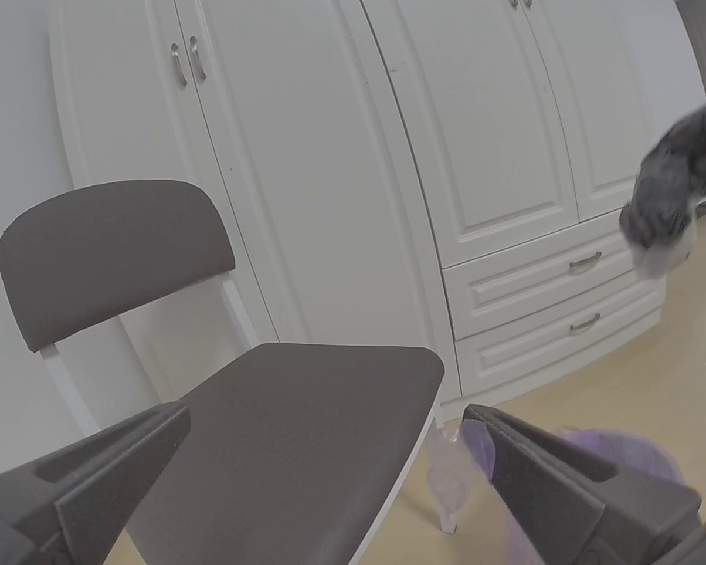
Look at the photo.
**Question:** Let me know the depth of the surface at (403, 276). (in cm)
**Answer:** Approximately 67.2 cm.

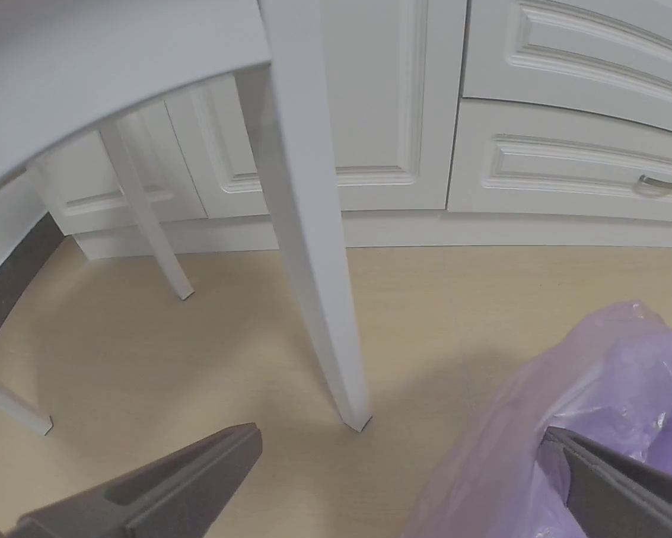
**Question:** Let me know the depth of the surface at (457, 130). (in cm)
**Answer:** Approximately 37.5 cm.

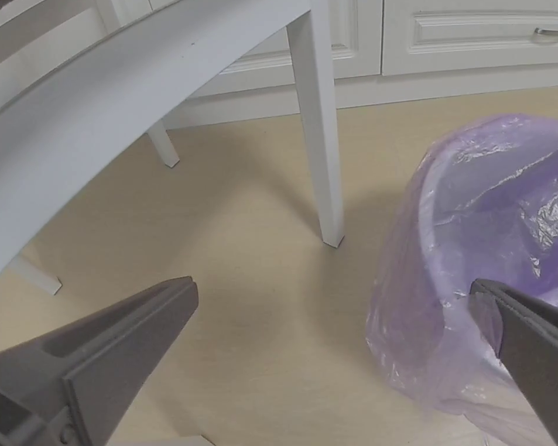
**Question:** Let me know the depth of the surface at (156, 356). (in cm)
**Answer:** Approximately 9.0 cm.

